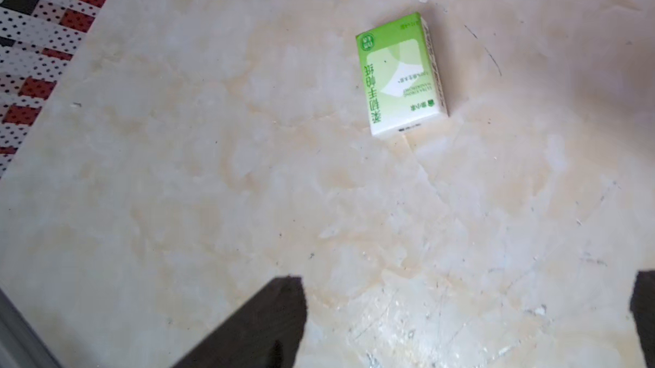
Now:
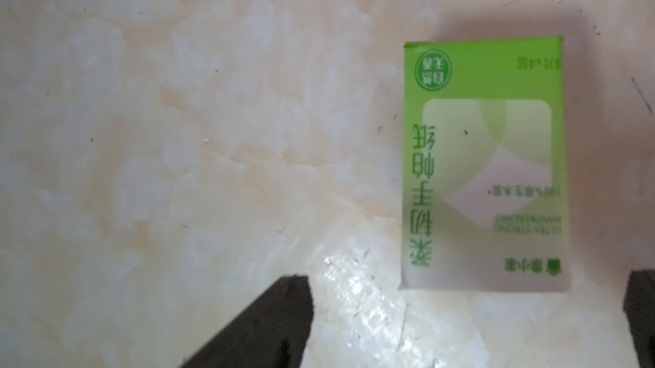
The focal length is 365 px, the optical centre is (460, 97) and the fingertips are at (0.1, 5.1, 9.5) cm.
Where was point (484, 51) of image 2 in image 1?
[386, 27]
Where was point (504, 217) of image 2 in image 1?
[406, 89]
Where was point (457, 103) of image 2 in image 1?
[379, 51]
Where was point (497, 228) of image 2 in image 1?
[405, 95]
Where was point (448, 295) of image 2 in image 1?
[400, 146]
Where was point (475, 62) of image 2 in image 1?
[383, 32]
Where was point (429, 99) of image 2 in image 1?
[368, 54]
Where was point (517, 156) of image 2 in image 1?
[407, 64]
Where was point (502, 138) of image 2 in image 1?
[400, 58]
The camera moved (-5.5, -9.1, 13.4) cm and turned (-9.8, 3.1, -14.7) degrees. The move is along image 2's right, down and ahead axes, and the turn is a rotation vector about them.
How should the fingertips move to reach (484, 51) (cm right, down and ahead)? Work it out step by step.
In image 1: (386, 27)
Lens distortion: small, but non-square pixels can throw off triangulation
Estimated depth ≈ 11.4 cm
Right of the camera = (x - centre x) · depth / focal length = (484 - 460) · 11.4 / 365 = 0.7 cm
Down from the camera = (y - centre y) · depth / focal length = (51 - 97) · 11.4 / 365 = -1.4 cm
Offset = (right, down, depth) - fingertips = (0.7, -1.4, 11.4) - (0.1, 5.1, 9.5) = (0.6, -6.5, 1.9) cm
If I closed now, would that point be between the fingertips? no
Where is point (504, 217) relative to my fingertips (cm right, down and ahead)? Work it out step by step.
In image 1: (406, 89)
Lens distortion: small
Without the rotation = (406, 89) rotated by (9.8, -3.1, 14.7) degrees = (396, 9)
Parallax in y = 9 - 217 = -208 px
Pixels from centre = 9 - 97 = -88 px
Depth = (focal length · move down - pixels from centre · move ahead) / parallax = (365 · (-9.1) - (-88) · 13.4) / (-208) = (-3321.5 - (-1179.2)) / (-208) = -2142.3 / (-208) = 10.3 cm
Right of the camera ≈ 1.3 cm
Down from the camera ≈ 3.2 cm
Offset = (right, down, depth) - fingertips = (1.3, 3.2, 10.3) - (0.1, 5.1, 9.5) = (1.2, -1.9, 0.8) cm
If I closed now, would that point be between the fingertips? no
